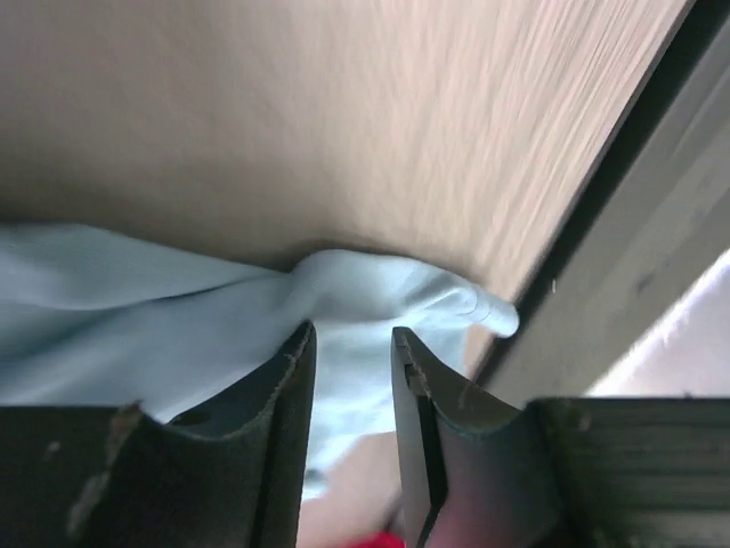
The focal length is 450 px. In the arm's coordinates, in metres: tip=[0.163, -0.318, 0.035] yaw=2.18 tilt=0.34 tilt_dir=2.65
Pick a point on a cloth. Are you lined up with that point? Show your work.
Cloth: pixel (115, 320)
Spot straight below the gripper: (351, 319)
Gap right in the image ≈ -0.067 m
Gap up in the image ≈ 0.023 m
Image right, in the arm's axes = (cos(yaw), sin(yaw)) = (cos(2.18), sin(2.18)) = (-0.572, 0.820)
Image up, in the arm's axes = (-sin(yaw), cos(yaw)) = (-0.820, -0.572)
Move = gap right * image right + gap up * image up = -0.067 * (-0.572, 0.820) + 0.023 * (-0.820, -0.572) = (0.019, -0.068) m
Goal = tip + move = (0.163, -0.318) + (0.019, -0.068) = (0.182, -0.386) m
Length of the move = sqrt(0.019^2 + (-0.068)^2) = 0.071 m
Lined up (within 0.02 m)? 0.071 >= 0.02, so no
